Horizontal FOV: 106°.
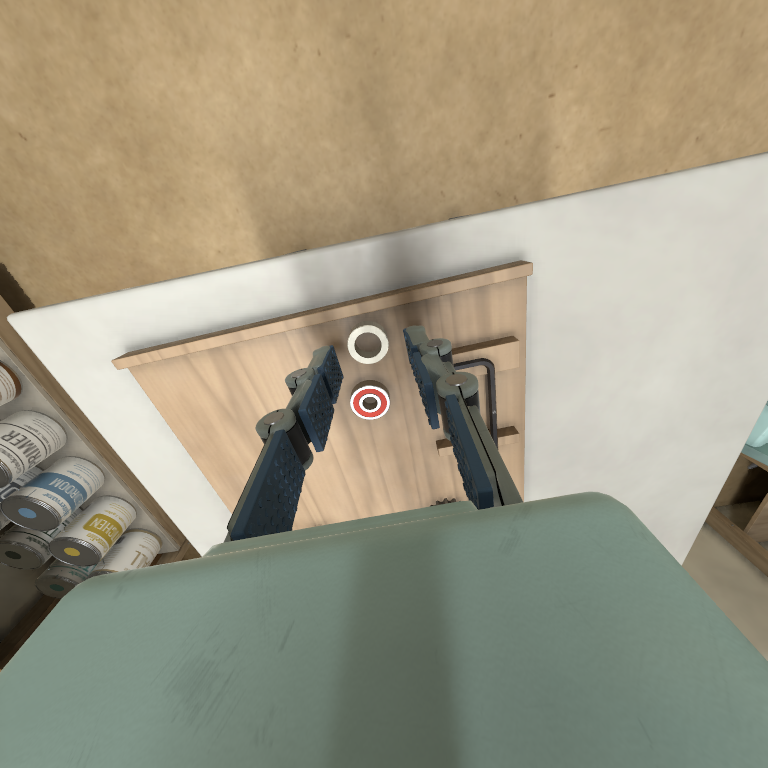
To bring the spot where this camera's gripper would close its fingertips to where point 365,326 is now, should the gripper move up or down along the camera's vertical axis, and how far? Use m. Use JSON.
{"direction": "up", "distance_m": 0.030}

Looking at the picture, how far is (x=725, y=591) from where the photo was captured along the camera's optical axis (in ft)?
4.341

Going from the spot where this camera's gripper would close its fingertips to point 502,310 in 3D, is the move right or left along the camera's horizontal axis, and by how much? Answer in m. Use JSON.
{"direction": "right", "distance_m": 0.092}

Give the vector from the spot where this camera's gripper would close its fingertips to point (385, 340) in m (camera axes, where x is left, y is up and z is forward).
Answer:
(-0.008, 0.021, 0.032)

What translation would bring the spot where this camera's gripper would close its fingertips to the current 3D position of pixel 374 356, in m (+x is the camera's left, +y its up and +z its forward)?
(0.000, 0.010, 0.038)

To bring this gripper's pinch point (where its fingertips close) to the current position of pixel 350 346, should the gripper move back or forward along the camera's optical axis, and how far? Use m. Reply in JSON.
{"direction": "forward", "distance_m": 0.033}

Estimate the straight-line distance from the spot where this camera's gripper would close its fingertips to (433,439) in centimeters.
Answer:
12.0

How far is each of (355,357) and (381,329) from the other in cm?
2.7

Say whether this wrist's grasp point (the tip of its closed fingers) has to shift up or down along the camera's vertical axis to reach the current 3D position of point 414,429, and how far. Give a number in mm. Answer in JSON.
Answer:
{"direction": "down", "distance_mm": 50}

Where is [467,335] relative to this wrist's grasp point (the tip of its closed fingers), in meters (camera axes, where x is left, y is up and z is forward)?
(-0.069, 0.027, 0.045)

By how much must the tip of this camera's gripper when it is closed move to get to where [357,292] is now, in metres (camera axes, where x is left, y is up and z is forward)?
(0.012, 0.056, 0.036)

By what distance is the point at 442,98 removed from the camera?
0.800 metres

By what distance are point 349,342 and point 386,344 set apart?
26 millimetres

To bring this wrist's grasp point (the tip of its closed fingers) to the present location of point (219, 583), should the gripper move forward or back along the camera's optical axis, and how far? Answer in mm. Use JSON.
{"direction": "back", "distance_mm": 126}

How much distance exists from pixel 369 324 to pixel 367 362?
0.028m

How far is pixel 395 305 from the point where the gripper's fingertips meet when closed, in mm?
52

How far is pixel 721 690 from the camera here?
0.025m

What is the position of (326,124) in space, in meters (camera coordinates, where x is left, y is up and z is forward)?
(0.163, 0.736, 0.819)

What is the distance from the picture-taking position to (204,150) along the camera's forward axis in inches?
33.01

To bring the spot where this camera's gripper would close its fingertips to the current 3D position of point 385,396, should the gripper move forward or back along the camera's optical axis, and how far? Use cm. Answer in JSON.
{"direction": "forward", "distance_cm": 5.6}
